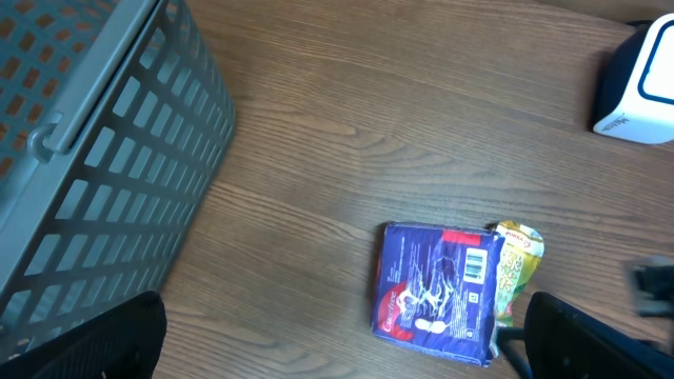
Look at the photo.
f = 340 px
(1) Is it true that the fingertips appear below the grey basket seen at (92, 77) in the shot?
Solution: yes
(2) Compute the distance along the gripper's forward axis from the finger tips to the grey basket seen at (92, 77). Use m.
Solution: ~0.118 m
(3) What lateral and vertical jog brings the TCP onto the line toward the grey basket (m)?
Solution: 0.131 m to the left, 0.047 m up
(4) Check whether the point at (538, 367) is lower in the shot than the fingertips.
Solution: yes
